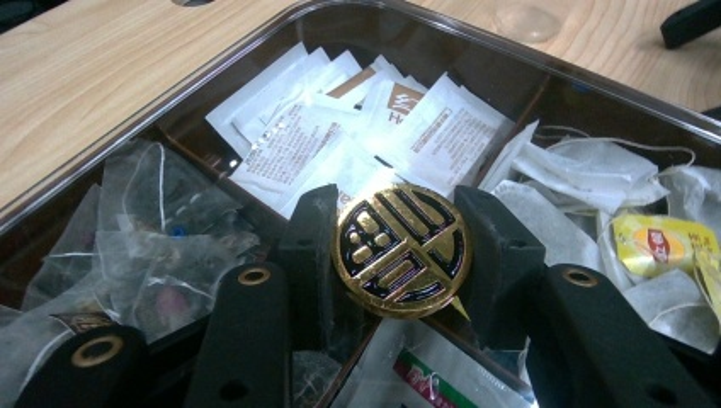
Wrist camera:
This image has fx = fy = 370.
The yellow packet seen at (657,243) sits 5.2 in from the camera.
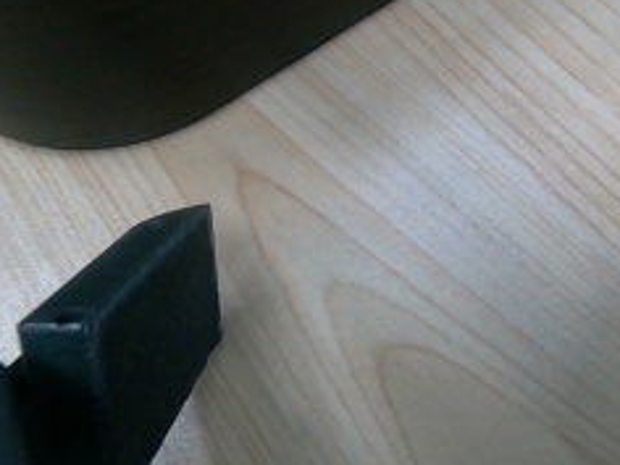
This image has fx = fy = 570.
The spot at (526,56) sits 4.8 in from the camera.
